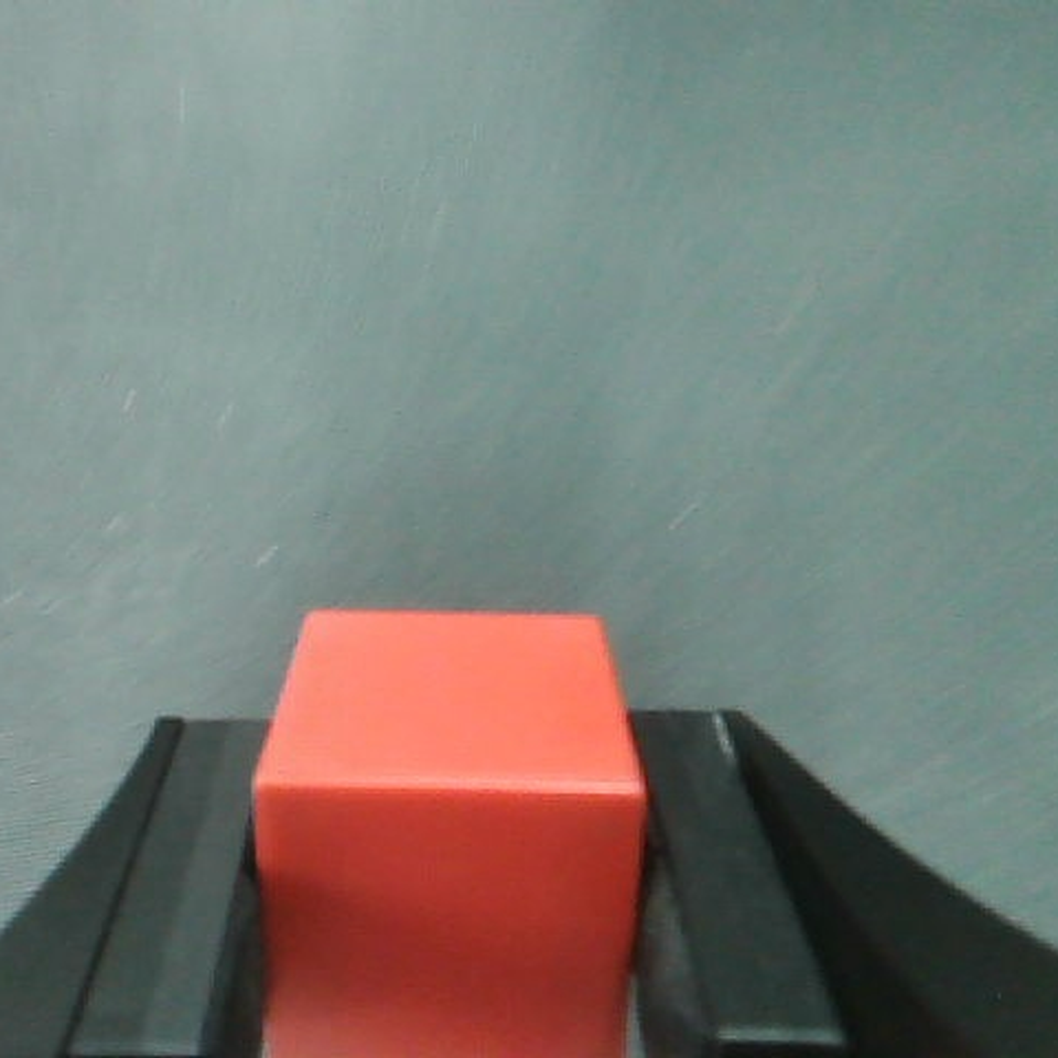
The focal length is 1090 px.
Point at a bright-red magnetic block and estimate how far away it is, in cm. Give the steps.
Position in the image: (450, 816)
Endpoints: (254, 833), (646, 833)
Apparent span = 646 - 254 = 392 px
Physical span ≈ 3.4 cm
Distance from the camera = focal length × physical span / apparent span = 1090 × 3.4 / 392 = 9.5 cm
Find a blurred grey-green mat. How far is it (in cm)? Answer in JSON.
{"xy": [437, 309], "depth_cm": 33.5}
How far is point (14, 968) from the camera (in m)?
0.077
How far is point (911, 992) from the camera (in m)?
0.068
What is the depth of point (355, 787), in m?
0.093
